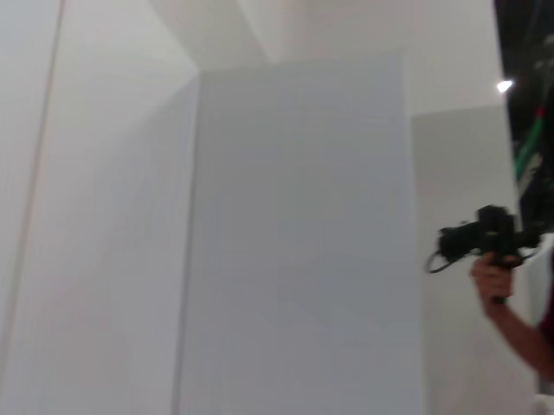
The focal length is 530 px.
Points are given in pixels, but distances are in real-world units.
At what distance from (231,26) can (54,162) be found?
86.8cm

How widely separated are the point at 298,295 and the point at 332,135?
0.938 feet

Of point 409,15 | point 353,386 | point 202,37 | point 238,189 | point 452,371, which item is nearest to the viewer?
point 353,386

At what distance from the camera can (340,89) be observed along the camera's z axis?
0.95 meters

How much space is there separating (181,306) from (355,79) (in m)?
0.50

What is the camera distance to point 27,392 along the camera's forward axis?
52.8 centimetres

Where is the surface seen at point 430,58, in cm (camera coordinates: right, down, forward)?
(64.8, -61.9, 216.4)

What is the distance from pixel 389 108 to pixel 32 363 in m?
0.67

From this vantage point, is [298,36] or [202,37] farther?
[298,36]

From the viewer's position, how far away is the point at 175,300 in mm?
846

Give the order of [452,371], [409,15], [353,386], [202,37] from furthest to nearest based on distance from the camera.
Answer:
[409,15] > [452,371] > [202,37] > [353,386]

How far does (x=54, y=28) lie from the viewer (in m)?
0.61

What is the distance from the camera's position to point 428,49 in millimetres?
2177

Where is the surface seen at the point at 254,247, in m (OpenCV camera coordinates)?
(-0.029, 0.063, 0.877)

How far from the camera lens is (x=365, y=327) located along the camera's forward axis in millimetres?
803

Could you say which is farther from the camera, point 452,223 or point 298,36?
point 298,36

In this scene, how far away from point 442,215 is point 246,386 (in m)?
1.34

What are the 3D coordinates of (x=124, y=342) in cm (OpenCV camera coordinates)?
(-19.4, 17.6, 70.1)

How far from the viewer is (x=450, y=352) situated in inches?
70.43

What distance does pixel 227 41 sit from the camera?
4.264 feet

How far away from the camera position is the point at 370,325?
0.80 m

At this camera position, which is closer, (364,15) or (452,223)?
(452,223)

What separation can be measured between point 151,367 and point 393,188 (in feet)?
1.53
